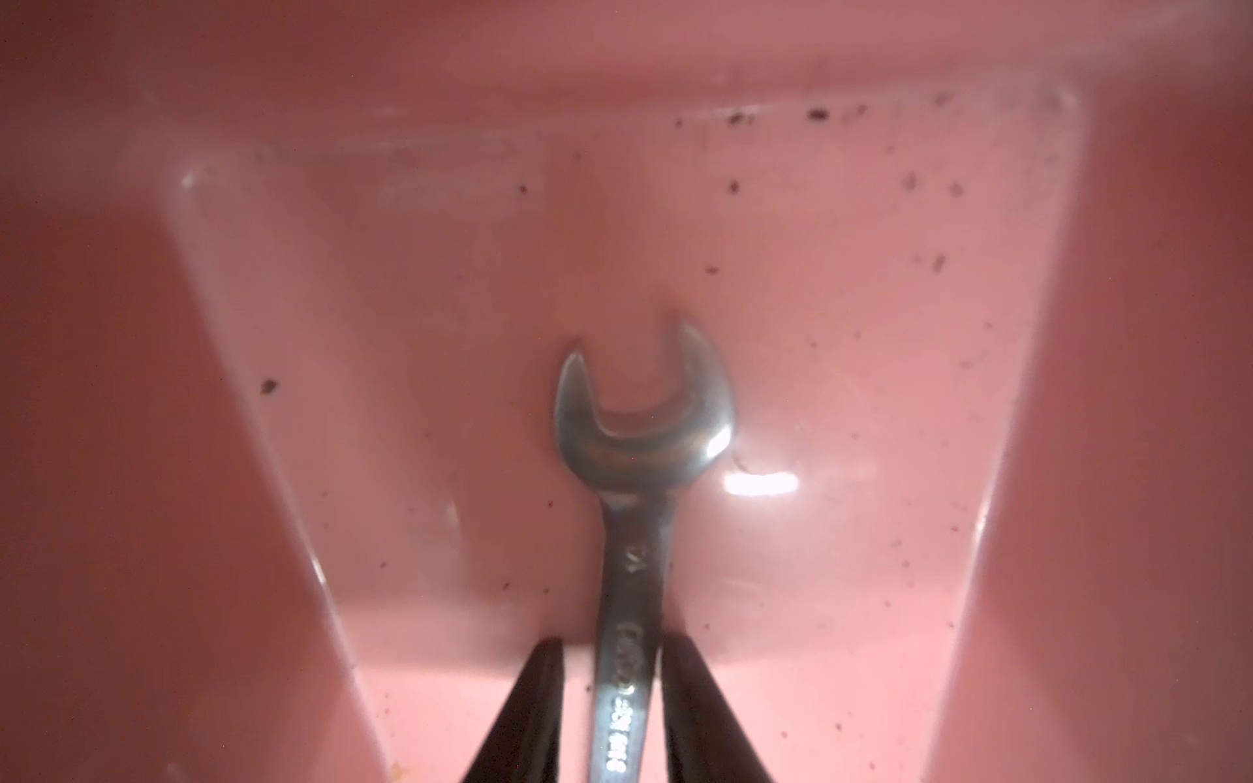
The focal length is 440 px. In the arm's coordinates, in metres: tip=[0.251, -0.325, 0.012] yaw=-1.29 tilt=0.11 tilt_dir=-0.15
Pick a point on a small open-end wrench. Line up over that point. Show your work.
Small open-end wrench: at (633, 455)
Spot straight below the gripper: (620, 643)
Offset right in the image ~ 0.002 m
Offset up in the image ~ 0.046 m
Image right, in the arm's axes = (cos(yaw), sin(yaw)) = (cos(-1.29), sin(-1.29)) = (0.277, -0.961)
Image up, in the arm's axes = (-sin(yaw), cos(yaw)) = (0.961, 0.277)
Move = offset right * image right + offset up * image up = 0.002 * (0.277, -0.961) + 0.046 * (0.961, 0.277) = (0.045, 0.011) m
New position = tip + move = (0.251, -0.325) + (0.045, 0.011) = (0.296, -0.314) m
Distance to move = sqrt(0.045**2 + 0.011**2) = 0.046 m
Lined up already (within 0.02 m)? 0.046 >= 0.02, so no
